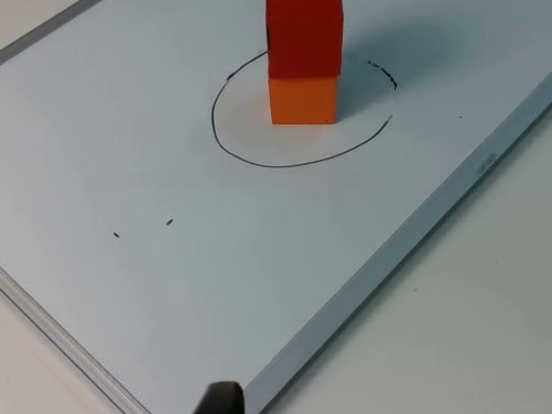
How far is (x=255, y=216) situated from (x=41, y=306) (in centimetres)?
15.2

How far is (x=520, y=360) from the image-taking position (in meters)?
0.398

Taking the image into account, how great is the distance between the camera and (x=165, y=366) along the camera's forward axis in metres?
0.406

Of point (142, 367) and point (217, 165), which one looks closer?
point (142, 367)

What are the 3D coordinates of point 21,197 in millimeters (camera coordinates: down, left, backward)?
(-7, 185, -496)

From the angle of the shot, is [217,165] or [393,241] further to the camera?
[217,165]

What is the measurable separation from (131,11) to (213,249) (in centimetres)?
28.1

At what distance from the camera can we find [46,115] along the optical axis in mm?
549

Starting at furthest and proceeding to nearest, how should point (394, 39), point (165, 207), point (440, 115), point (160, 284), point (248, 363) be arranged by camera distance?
1. point (394, 39)
2. point (440, 115)
3. point (165, 207)
4. point (160, 284)
5. point (248, 363)

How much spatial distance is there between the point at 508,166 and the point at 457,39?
0.135 m

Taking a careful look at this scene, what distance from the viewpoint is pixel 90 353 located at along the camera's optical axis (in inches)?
16.32

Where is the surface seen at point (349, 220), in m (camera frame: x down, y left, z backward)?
(0.009, -0.050, -0.461)

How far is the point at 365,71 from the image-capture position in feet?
1.799

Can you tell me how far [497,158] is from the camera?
0.488 metres

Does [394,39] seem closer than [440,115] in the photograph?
No

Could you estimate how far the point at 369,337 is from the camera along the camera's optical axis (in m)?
0.413

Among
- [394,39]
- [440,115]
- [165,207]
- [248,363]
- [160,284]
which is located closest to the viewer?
[248,363]

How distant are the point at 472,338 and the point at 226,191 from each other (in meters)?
0.194

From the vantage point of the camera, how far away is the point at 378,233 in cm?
45.3

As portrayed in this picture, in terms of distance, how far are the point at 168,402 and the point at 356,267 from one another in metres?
0.146

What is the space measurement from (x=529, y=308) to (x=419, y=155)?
0.443 ft

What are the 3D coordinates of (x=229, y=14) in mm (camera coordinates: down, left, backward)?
(-170, 41, -608)

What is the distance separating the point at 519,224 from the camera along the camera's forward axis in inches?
17.99
